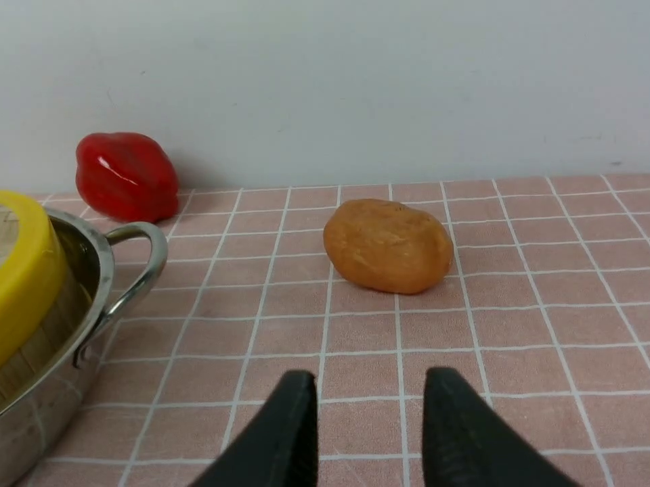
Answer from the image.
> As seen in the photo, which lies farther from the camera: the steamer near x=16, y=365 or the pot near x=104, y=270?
The pot.
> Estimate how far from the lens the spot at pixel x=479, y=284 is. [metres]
About 0.426 metres.
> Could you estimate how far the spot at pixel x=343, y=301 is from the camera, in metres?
About 0.425 metres.
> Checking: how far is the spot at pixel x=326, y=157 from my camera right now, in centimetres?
Its depth is about 58.9 centimetres.
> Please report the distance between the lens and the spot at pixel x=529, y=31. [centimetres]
Approximately 50.5 centimetres.
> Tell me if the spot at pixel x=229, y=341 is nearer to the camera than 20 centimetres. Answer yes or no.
No
